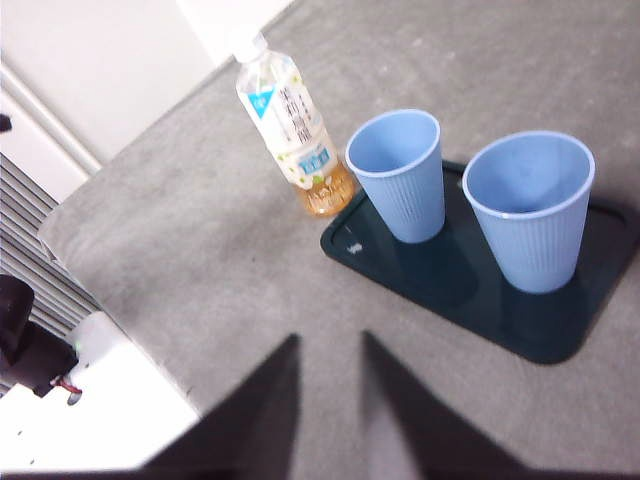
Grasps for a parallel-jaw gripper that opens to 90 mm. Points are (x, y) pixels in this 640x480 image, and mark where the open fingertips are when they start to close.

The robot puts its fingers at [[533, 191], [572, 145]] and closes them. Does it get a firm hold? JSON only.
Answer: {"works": true}

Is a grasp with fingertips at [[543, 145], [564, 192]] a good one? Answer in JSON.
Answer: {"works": false, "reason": "slips"}

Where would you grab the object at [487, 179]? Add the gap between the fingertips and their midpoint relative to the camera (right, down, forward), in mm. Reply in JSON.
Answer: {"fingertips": [[463, 206], [599, 192]], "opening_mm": 90, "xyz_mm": [144, -28, 327]}

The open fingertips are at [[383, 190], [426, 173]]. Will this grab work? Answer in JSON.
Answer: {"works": false, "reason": "too_narrow"}

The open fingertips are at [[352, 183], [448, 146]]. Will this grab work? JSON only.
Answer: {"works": true}

